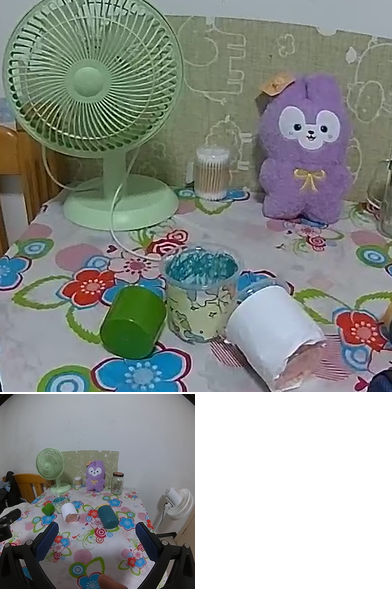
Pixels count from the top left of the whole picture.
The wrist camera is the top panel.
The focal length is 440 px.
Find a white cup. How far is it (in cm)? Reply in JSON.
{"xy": [273, 338], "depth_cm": 33.8}
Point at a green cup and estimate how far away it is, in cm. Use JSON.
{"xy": [130, 321], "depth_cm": 37.0}
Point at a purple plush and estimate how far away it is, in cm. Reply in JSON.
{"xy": [304, 156], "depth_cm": 60.6}
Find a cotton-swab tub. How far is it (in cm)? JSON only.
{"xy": [211, 174], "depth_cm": 69.2}
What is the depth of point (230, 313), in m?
0.406
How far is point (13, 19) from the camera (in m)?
0.640
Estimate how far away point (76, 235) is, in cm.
59.5
